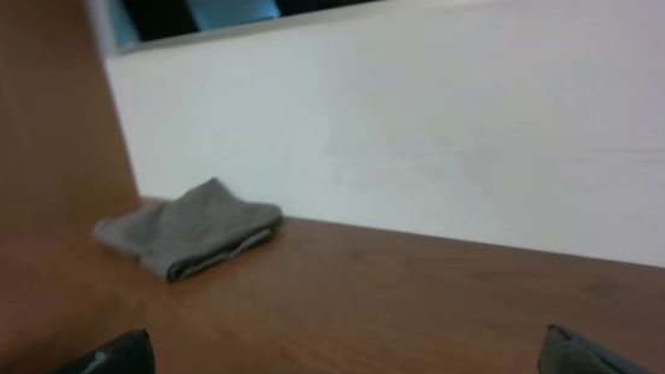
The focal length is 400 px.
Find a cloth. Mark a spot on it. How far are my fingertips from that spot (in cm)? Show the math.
Where the fingertips would meet: at (342, 361), depth ~ 9.5 cm
Cloth: at (181, 236), depth ~ 68.5 cm
Forward = object depth - fingertip depth = 68.5 - 9.5 = 59.0 cm
Right of the fingertips ~ -28.2 cm
Down from the fingertips ~ -0.1 cm
Distance = sqrt(forward**2 + right**2 + down**2) = sqrt(59.0**2 + (-28.2)**2 + (-0.1)**2) = 65.4 cm
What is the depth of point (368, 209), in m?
0.698
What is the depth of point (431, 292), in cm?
50.2
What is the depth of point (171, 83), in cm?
83.6
